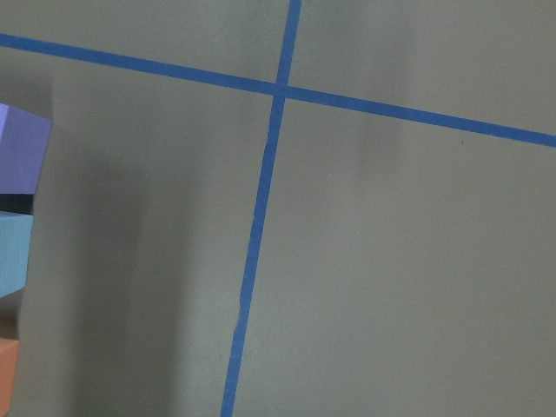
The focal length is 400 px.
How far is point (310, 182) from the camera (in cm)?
34.4
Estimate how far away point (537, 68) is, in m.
0.356
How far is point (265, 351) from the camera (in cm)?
34.5
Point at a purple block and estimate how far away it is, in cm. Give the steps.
Location: (23, 130)
Endpoints: (25, 112), (25, 193)
Span in the image = 193 - 112 = 81 px
Physical span ≈ 6.4 cm
Distance = focal length × physical span / span in the image = 400 × 6.4 / 81 = 31.6 cm
